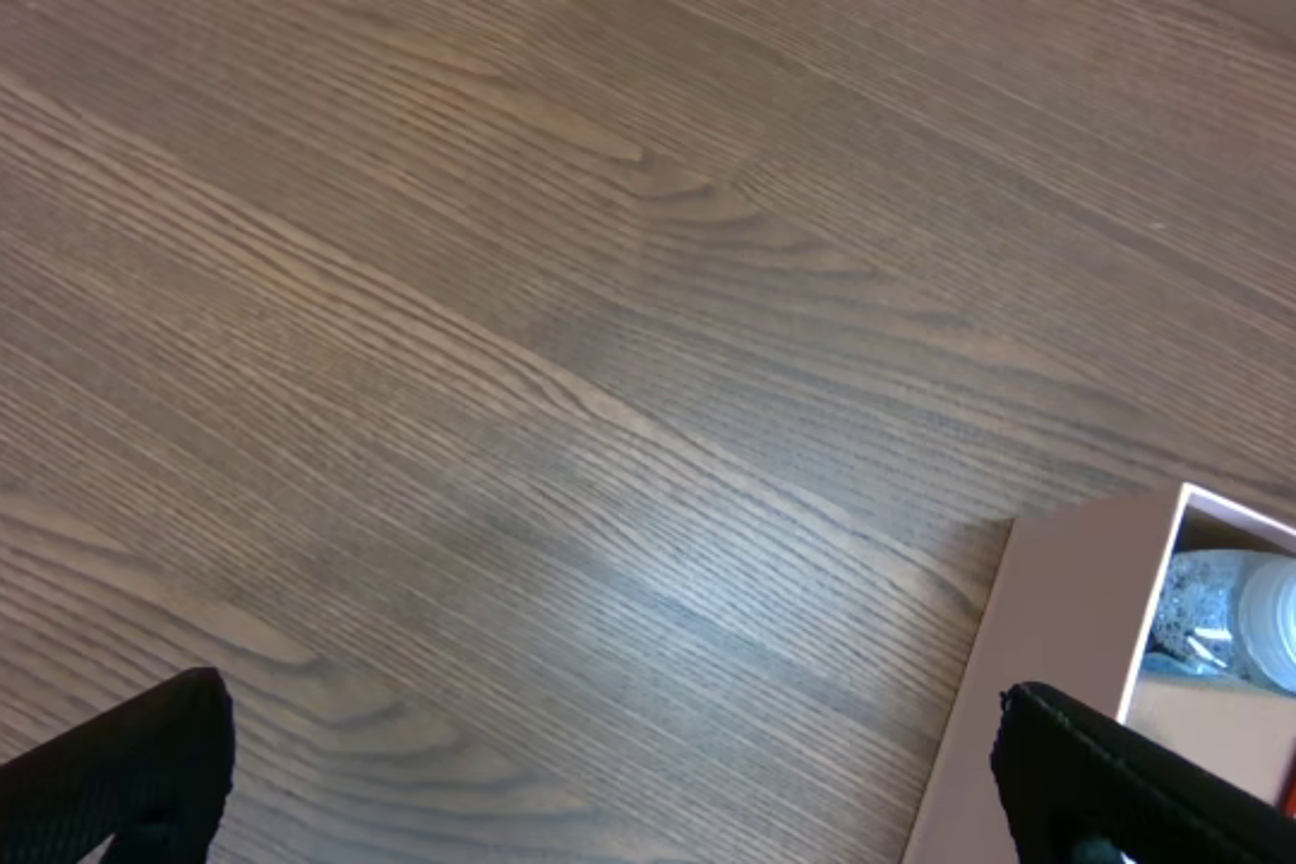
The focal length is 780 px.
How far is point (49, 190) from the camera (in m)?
0.364
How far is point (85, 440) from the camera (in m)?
0.339
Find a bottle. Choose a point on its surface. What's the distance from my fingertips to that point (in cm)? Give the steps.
Where the fingertips would meet: pixel (615, 710), depth ≈ 9.5 cm
Bottle: pixel (1268, 620), depth ≈ 24.1 cm
Forward = object depth - fingertip depth = 24.1 - 9.5 = 14.6 cm
Right of the fingertips ≈ 20.3 cm
Down from the fingertips ≈ 2.4 cm
Straight-line distance = sqrt(forward^2 + right^2 + down^2) = sqrt(14.6^2 + 20.3^2 + 2.4^2) = 25.1 cm
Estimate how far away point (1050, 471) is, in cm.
37.6
